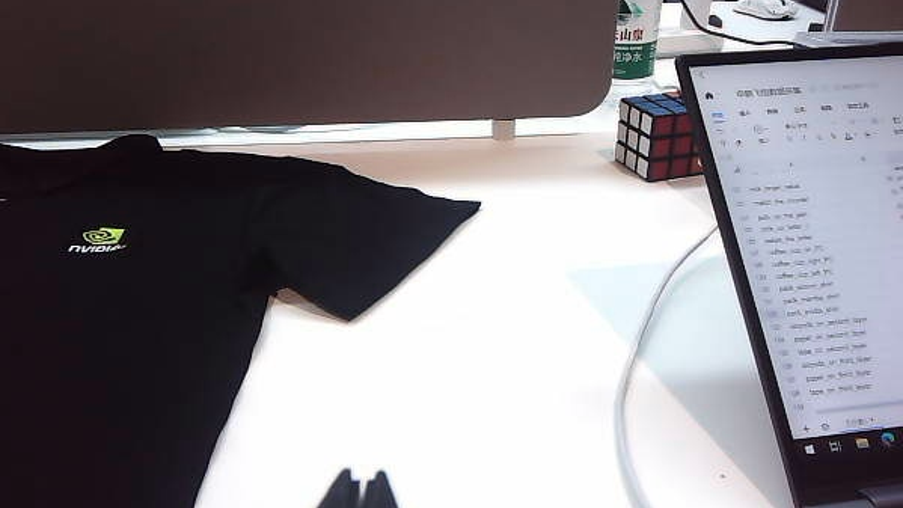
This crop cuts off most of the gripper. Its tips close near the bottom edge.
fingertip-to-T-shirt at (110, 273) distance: 0.416 m
